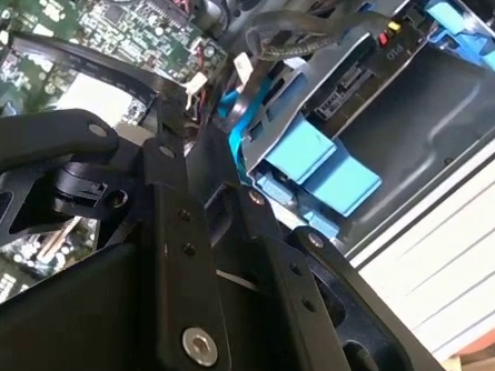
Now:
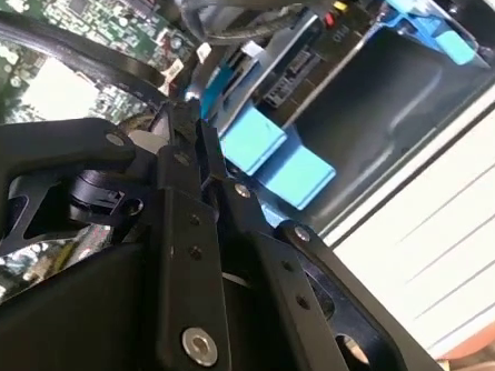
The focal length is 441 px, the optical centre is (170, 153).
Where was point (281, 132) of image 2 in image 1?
[331, 143]
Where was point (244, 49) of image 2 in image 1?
[286, 61]
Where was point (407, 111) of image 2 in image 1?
[446, 122]
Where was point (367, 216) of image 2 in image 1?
[412, 222]
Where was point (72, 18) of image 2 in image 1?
[108, 27]
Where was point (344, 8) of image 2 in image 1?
[397, 28]
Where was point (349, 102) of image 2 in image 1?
[383, 111]
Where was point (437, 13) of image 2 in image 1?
[484, 32]
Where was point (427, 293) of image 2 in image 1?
[445, 292]
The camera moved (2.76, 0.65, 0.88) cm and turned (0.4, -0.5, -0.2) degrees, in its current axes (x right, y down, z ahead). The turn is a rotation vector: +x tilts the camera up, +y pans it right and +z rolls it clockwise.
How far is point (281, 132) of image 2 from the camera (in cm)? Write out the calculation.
Same point in image 1: (331, 143)
Lens distortion: small
With the camera's turn undone = (331, 143) rotated by (-0.4, 0.5, 0.2) degrees = (335, 147)
Disparity in x = 335 - 281 = 54 px
Pixels from centre = 335 - 170 = 165 px
Depth = (focal length * move right - pixels from centre * move ahead) / disparity = (441 * 2.76 - 165 * 0.88) / 54 = (1217.16 - 145.2) / 54 = 1071.96 / 54 = 19.9 cm
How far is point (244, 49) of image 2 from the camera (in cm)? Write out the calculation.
Same point in image 1: (286, 61)
Lens distortion: small
With the camera's turn undone = (286, 61) rotated by (-0.4, 0.5, 0.2) degrees = (290, 64)
Disparity in x = 290 - 244 = 46 px
Pixels from centre = 290 - 170 = 120 px
Depth = (focal length * move right - pixels from centre * move ahead) / disparity = (441 * 2.76 - 120 * 0.88) / 46 = (1217.16 - 105.6) / 46 = 1111.56 / 46 = 24.2 cm
